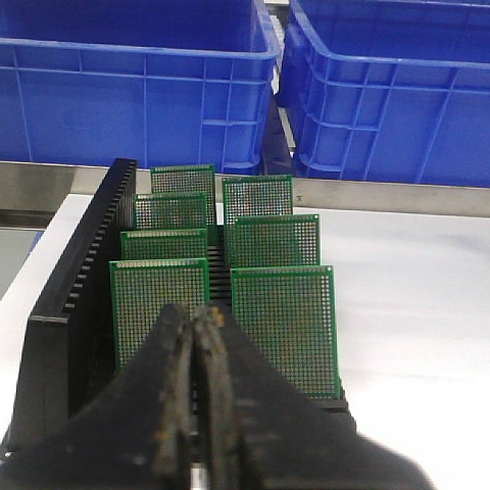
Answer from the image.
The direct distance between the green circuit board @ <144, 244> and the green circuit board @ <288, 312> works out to 10.8 cm.
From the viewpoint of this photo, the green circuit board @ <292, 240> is 35.4 cm away.
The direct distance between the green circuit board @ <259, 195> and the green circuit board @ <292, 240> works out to 8.3 cm.
